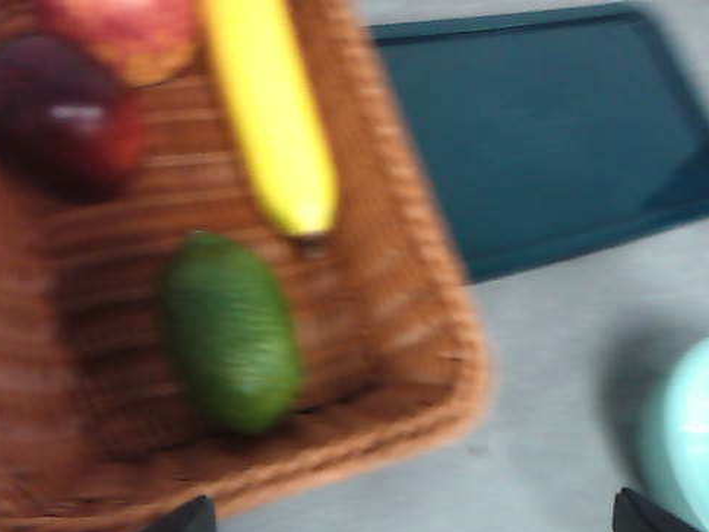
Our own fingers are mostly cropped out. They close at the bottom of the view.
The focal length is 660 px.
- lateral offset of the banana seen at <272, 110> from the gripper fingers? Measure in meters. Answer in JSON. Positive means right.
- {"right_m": -0.067}
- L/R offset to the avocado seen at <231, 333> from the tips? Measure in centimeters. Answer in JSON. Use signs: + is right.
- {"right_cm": -7.3}
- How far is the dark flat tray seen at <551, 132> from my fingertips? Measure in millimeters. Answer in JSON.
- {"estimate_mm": 335}
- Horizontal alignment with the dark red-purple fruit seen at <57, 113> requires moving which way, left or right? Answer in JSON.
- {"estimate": "left"}
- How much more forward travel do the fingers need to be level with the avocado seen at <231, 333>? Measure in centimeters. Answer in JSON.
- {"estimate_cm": 14.0}
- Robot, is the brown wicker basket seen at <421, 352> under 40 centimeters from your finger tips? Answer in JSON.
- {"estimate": true}
